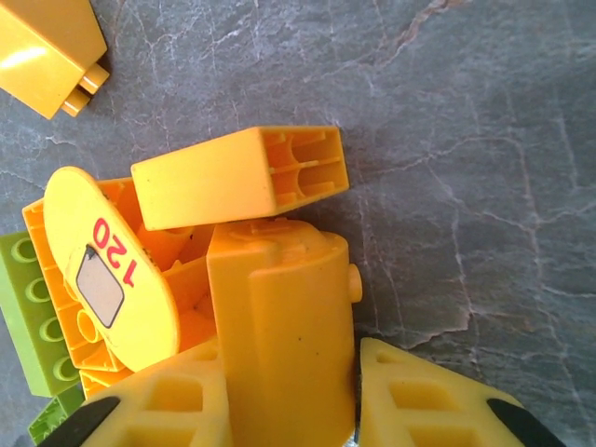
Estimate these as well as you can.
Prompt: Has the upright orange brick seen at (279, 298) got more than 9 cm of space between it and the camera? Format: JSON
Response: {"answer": false}

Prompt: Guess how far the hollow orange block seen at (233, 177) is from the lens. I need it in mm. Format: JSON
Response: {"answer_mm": 66}

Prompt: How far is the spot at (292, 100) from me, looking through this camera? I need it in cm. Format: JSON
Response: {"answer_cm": 9.2}

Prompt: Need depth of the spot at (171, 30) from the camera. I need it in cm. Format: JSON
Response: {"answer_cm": 10.8}

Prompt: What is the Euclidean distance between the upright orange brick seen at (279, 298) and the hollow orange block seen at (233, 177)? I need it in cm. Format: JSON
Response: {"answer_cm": 2.4}

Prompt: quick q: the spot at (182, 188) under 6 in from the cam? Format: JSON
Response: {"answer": true}

